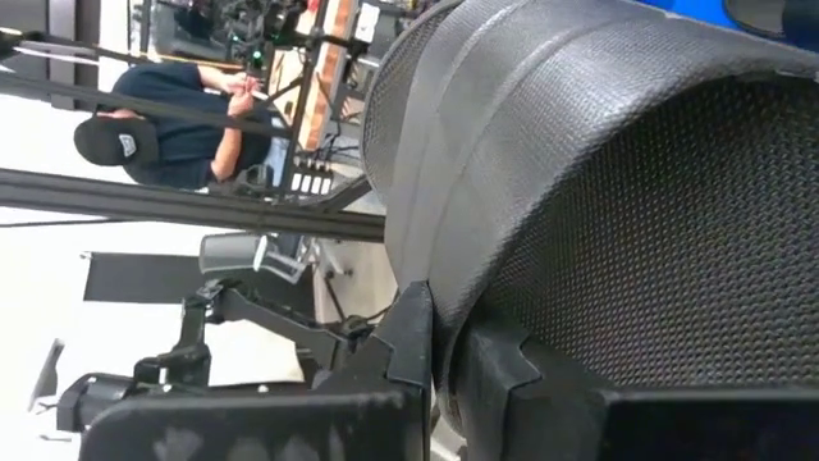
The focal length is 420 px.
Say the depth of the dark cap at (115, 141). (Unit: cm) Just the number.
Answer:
150.5
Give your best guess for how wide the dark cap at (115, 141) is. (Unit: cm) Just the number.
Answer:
16.6
